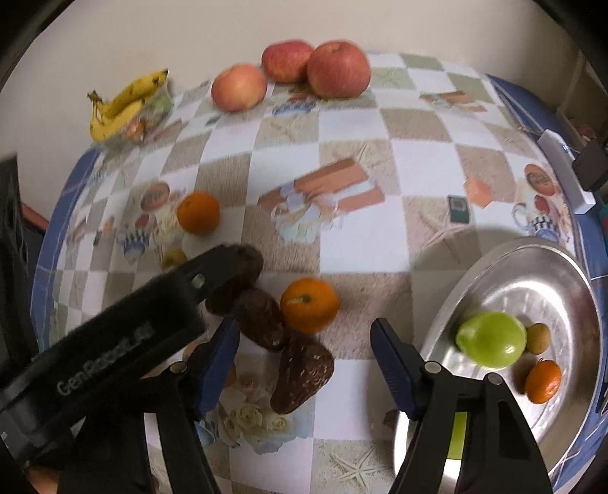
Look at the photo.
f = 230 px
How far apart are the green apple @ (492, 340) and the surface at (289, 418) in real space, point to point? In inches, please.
approximately 5.8 inches
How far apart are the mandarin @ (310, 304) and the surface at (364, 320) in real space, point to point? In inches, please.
approximately 1.7 inches
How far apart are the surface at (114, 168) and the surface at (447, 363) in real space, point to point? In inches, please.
approximately 21.0 inches
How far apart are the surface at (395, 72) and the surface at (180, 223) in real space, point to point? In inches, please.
approximately 13.4 inches
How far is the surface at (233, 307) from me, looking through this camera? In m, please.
approximately 0.147 metres
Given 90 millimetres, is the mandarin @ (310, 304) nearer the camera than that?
no
